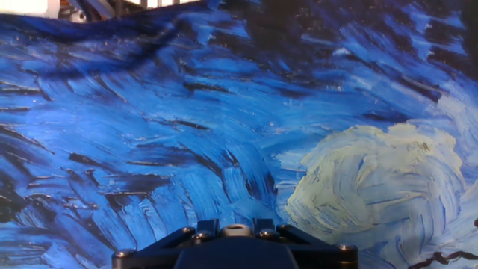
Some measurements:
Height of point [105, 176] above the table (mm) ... 0
